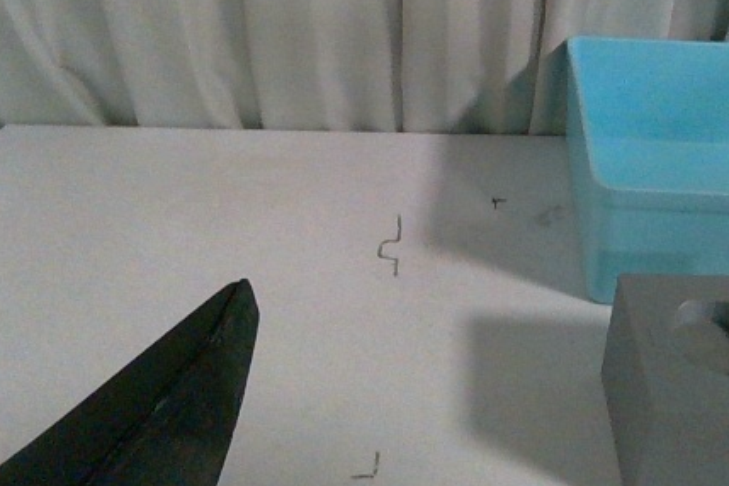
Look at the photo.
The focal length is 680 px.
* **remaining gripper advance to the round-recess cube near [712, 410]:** 121 millimetres
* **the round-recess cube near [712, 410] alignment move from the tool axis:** Right 104 millimetres, down 180 millimetres
